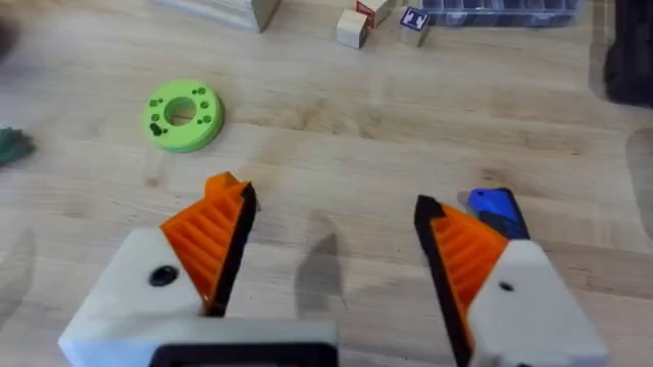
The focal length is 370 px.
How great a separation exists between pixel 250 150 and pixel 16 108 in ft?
0.98

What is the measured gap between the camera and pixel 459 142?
426 millimetres

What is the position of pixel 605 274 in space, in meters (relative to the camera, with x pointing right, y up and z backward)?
(0.278, -0.099, -0.378)

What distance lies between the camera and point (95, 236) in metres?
0.41

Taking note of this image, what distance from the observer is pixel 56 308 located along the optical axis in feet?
1.27

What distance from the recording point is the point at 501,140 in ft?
1.39

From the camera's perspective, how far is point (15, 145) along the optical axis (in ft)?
1.40

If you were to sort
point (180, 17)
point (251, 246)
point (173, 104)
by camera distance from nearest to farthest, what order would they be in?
point (251, 246), point (173, 104), point (180, 17)

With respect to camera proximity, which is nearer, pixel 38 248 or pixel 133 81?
pixel 38 248

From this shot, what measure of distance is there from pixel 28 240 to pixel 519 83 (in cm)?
58.9

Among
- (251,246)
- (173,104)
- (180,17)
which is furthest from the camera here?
(180,17)

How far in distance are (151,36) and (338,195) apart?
325 millimetres

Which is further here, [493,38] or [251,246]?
[493,38]

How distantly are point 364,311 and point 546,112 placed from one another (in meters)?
0.31

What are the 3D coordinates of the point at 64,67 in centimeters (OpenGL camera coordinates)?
(-34.0, 14.1, -47.5)

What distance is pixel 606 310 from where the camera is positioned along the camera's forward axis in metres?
0.37

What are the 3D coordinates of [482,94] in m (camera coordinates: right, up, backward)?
(0.179, 0.099, -0.443)

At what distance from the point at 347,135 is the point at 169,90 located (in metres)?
0.21

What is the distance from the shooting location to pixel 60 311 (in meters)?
0.39

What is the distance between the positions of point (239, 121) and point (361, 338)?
0.905ft

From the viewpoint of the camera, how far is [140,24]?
491 mm

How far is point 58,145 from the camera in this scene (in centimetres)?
44.2
